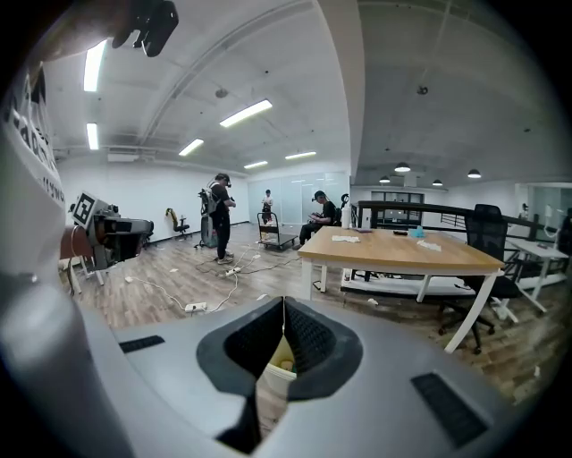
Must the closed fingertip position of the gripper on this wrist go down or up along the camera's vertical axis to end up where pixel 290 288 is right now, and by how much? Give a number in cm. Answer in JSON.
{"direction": "down", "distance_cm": 63.8}

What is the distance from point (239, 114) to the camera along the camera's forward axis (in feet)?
6.73

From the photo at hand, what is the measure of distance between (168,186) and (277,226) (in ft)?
14.74

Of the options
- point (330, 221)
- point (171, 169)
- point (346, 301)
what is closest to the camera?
point (346, 301)

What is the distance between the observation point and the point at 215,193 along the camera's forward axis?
6.349 feet

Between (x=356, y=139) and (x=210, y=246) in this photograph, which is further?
(x=210, y=246)

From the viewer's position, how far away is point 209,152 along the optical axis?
15.674 ft

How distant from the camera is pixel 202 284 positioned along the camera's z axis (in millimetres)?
1624

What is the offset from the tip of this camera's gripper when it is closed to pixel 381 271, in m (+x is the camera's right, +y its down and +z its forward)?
(0.447, 0.128, 0.421)

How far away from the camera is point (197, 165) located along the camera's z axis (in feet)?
14.69

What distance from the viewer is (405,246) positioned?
2.083 feet

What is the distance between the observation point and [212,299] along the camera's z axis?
53.28 inches

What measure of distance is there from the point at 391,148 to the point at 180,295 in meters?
6.97

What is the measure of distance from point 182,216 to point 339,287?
520.0 centimetres

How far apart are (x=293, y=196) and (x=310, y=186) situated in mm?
906

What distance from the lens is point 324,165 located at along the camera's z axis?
5398 millimetres

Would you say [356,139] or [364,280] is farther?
[356,139]

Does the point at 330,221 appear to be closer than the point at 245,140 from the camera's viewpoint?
Yes

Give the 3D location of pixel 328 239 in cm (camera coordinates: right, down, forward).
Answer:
(29.0, 5.0, 87.1)

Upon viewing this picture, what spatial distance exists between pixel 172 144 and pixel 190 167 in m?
1.15

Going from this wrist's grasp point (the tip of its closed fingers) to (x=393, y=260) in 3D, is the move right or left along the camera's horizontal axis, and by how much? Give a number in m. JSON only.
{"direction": "right", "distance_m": 0.474}

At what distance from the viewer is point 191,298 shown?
4.342 feet

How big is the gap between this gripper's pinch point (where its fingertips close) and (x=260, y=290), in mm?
1616

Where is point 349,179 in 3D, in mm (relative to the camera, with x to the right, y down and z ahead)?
(2697, -2201, 5146)

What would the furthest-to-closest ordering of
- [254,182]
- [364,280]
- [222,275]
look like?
[254,182] → [222,275] → [364,280]

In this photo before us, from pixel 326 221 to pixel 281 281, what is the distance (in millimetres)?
1406

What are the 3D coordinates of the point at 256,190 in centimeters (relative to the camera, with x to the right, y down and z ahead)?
(-148.1, -211.1, 674.0)
